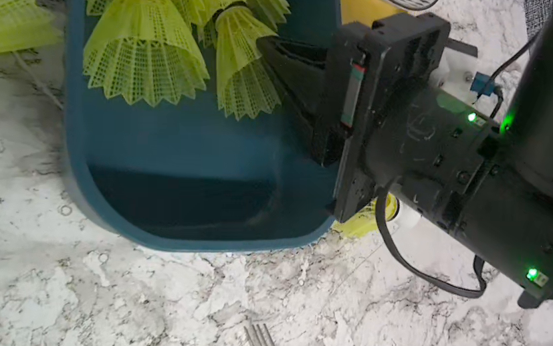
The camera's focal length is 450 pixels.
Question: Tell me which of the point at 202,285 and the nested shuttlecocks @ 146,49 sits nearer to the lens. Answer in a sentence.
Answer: The closer one is the nested shuttlecocks @ 146,49.

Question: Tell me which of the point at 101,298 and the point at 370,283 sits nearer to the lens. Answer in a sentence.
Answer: The closer one is the point at 101,298.

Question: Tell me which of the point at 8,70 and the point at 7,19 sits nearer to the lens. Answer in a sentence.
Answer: The closer one is the point at 7,19.

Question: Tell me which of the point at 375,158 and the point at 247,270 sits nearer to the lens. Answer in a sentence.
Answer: The closer one is the point at 375,158.

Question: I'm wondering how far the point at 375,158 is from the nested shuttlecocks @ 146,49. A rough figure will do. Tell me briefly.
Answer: Approximately 132 mm.

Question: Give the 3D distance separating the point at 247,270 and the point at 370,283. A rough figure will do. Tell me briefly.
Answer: About 127 mm, straight-line.

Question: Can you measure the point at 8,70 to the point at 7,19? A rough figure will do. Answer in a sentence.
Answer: It comes to 44 mm.

